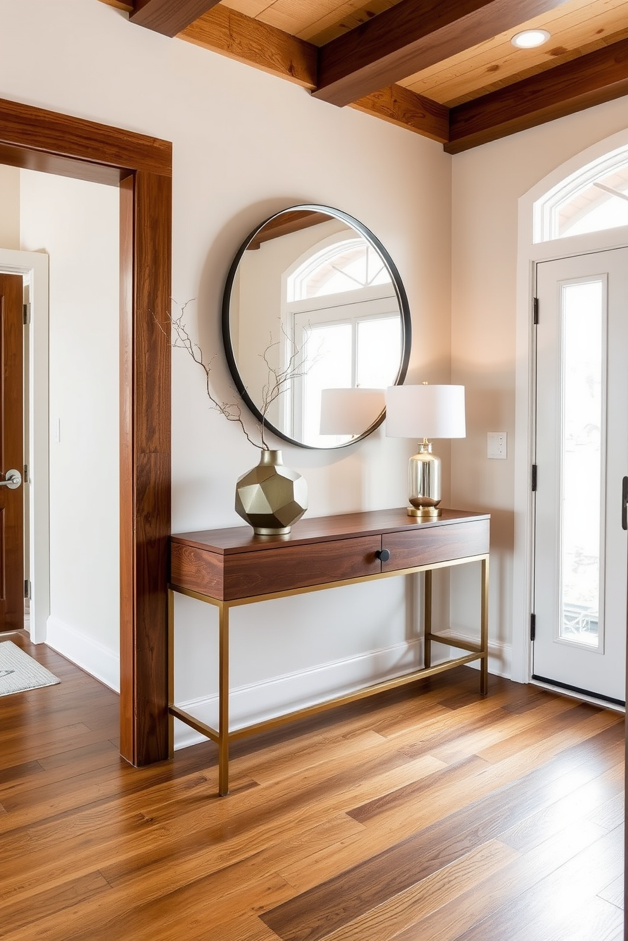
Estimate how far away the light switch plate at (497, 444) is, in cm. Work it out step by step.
Edge pixels: (497, 431), (497, 459)
True size: about 13.4 cm
Apparent size = 459 - 431 = 28 px
Focal length: about 730 px
Distance = focal length * true size / apparent size = 730 * 13.4 / 28 = 349.4 cm
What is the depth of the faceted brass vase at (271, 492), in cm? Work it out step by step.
Edge pixels: (271, 449), (271, 535)
True size: about 30.4 cm
Apparent size = 535 - 449 = 86 px
Distance = focal length * true size / apparent size = 730 * 30.4 / 86 = 258.0 cm
